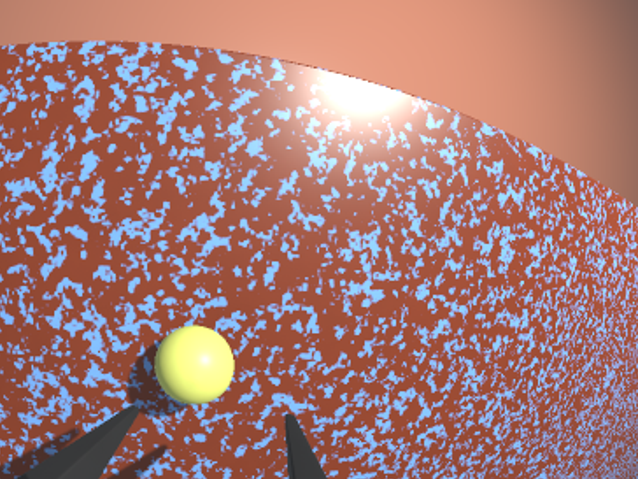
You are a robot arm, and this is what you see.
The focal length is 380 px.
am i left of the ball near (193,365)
No.
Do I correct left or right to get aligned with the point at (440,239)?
Right.
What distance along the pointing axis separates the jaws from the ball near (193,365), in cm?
3.1 centimeters.
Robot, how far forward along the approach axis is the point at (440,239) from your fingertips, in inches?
4.2 inches.
